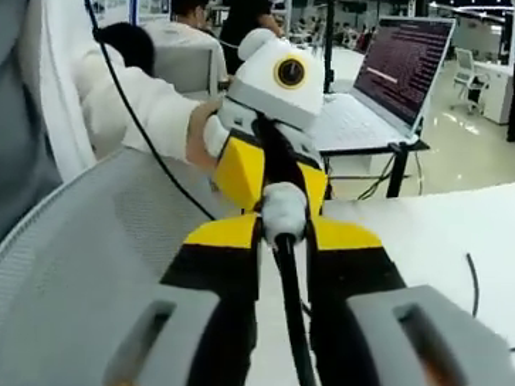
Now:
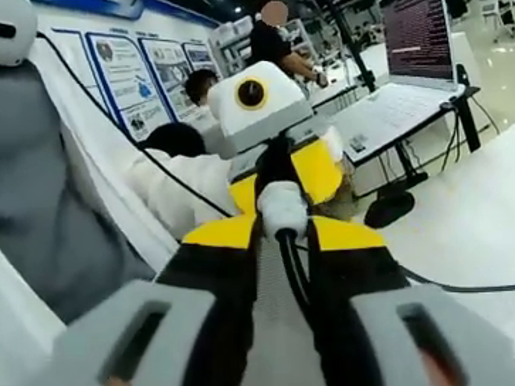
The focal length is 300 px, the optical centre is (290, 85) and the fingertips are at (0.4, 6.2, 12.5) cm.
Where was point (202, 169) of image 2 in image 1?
[157, 96]
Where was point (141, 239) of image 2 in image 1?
[61, 140]
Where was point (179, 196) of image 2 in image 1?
[118, 111]
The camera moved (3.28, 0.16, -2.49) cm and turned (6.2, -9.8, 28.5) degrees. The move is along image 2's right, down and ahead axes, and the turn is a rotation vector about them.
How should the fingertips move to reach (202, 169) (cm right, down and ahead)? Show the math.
In image 1: (157, 96)
Lens distortion: too large to triangulate
Depth by eye ≈ 34.4 cm
Right of the camera ≈ -10.8 cm
Down from the camera ≈ 10.3 cm
From the fingertips = (right, down, depth) − fingertips = (-10.8, 10.3, 34.4) − (0.4, 6.2, 12.5) = (-11.2, 4.1, 21.9) cm
Is that point where the fingertips would close? no
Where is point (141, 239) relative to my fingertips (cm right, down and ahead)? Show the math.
In image 1: (61, 140)
Lens distortion: too large to triangulate
Depth by eye ≈ 24.7 cm
Right of the camera ≈ -15.1 cm
Down from the camera ≈ 15.6 cm
From the fingertips = (right, down, depth) − fingertips = (-15.1, 15.6, 24.7) − (0.4, 6.2, 12.5) = (-15.5, 9.4, 12.2) cm
Is that point where the fingertips would close? no
